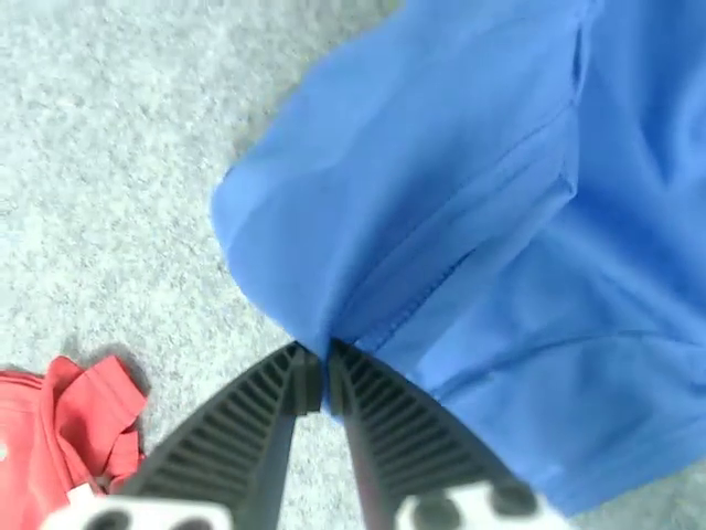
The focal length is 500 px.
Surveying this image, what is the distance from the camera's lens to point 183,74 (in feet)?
0.844

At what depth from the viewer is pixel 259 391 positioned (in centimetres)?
10.8

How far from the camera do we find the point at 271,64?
246 mm

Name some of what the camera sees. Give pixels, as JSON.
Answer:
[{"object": "blue shirt", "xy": [463, 209]}]

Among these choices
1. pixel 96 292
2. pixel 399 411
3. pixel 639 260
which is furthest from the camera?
pixel 96 292

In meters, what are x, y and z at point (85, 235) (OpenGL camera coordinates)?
(-0.151, 0.017, -0.284)

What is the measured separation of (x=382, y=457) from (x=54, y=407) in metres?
0.250

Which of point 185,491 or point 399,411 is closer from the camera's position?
point 185,491

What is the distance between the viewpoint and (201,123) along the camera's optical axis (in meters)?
0.259

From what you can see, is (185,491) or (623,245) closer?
(185,491)

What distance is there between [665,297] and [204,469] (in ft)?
0.690

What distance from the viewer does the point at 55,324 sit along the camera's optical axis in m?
0.297

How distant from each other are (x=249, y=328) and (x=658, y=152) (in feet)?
0.674

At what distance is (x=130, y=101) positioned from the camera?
0.266 meters

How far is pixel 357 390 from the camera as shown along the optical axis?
0.112 meters

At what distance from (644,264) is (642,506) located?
0.392 ft

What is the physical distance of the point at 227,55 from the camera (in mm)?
251

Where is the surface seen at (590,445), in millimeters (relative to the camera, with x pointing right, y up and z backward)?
(114, -85, -238)
